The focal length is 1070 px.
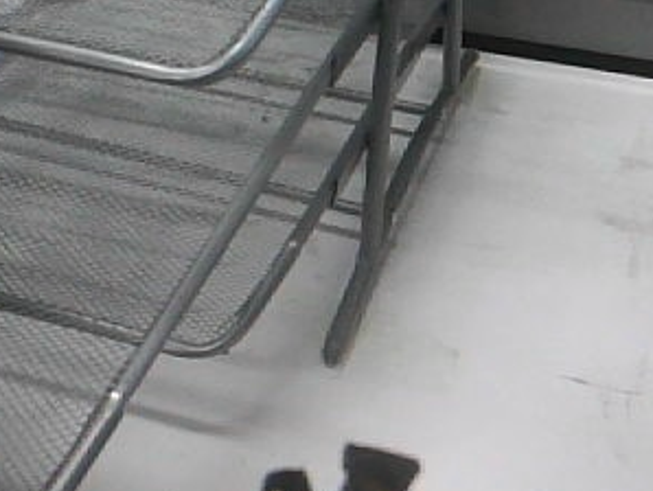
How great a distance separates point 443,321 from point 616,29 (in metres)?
0.24

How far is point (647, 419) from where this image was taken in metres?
0.43

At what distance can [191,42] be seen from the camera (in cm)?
35.8

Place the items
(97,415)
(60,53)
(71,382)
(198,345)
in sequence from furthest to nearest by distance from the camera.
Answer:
1. (71,382)
2. (198,345)
3. (60,53)
4. (97,415)

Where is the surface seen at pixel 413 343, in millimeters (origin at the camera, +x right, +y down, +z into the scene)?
(38, 43, 468)

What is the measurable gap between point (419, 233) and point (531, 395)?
0.11 metres

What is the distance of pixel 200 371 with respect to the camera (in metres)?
0.46

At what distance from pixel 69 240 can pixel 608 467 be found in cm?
26.0

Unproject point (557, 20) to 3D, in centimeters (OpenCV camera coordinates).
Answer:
(13.5, -13.1, 62.9)

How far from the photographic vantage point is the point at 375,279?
0.49m

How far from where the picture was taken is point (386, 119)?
1.510 feet

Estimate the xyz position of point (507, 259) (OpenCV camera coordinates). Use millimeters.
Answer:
(86, 7, 510)

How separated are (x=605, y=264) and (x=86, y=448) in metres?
0.29

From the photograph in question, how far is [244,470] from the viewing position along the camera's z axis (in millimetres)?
415

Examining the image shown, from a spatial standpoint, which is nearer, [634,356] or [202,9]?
[202,9]

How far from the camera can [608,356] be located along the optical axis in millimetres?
460

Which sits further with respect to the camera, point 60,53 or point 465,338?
point 465,338

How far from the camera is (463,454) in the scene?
1.376ft

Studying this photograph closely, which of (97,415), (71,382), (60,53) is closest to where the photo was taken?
(97,415)

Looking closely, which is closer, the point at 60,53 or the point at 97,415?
the point at 97,415

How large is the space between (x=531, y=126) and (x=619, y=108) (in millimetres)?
54

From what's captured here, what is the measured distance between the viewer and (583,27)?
2.056ft

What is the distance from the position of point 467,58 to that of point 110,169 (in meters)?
0.22
